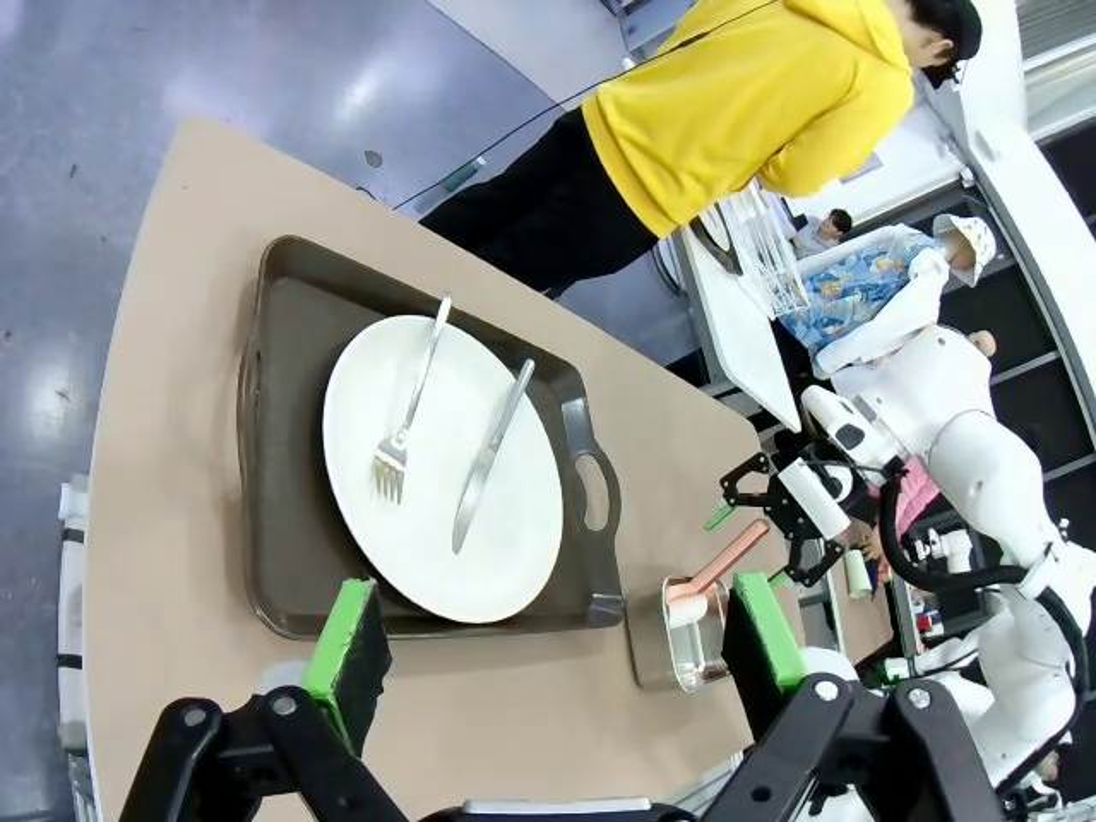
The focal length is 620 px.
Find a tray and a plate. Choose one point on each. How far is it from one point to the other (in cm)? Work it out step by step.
Tray: pixel (317, 298), depth ≈ 45.7 cm
Plate: pixel (485, 583), depth ≈ 47.7 cm
Gap in the image plane ≈ 25.8 cm
Depth gap = 47.7 − 45.7 = 2.0 cm
Total distance = √(gap in the image plane² + depth gap²) = √(25.8² + 2.0²) = 25.9 cm
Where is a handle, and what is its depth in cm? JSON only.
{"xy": [447, 303], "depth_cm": 51.9}
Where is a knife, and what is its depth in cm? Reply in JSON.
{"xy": [482, 466], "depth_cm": 52.4}
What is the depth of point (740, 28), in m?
0.855
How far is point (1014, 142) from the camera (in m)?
3.661
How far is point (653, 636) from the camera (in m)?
0.607
